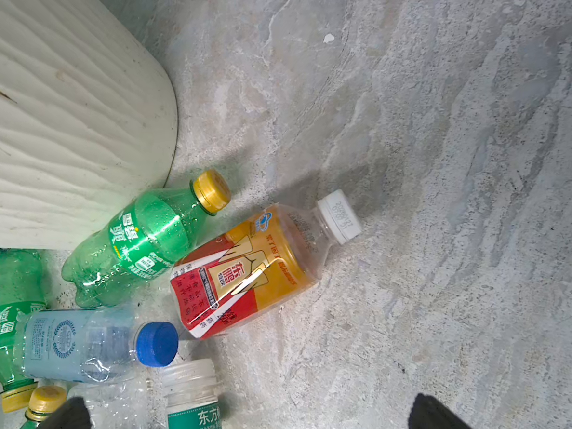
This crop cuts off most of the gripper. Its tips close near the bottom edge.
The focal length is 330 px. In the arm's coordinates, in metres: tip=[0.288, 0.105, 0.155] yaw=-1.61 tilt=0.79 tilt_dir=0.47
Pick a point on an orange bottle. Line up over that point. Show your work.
Orange bottle: pixel (248, 270)
Going straight down, the gripper lands at: (341, 348)
Gap right in the picture ≈ -0.042 m
Gap up in the picture ≈ 0.047 m
Picture right, in the arm's axes = (cos(yaw), sin(yaw)) = (cos(-1.61), sin(-1.61)) = (-0.039, -0.999)
Picture up, in the arm's axes = (-sin(yaw), cos(yaw)) = (0.999, -0.039)
Move = gap right · picture right + gap up · picture up = -0.042 · (-0.039, -0.999) + 0.047 · (0.999, -0.039) = (0.049, 0.040) m
Target = tip + move = (0.288, 0.105) + (0.049, 0.040) = (0.337, 0.145) m
Distance to move = √(0.049² + 0.040²) = 0.063 m
Lined up already (within 0.02 m)? 0.063 ≥ 0.02, so no
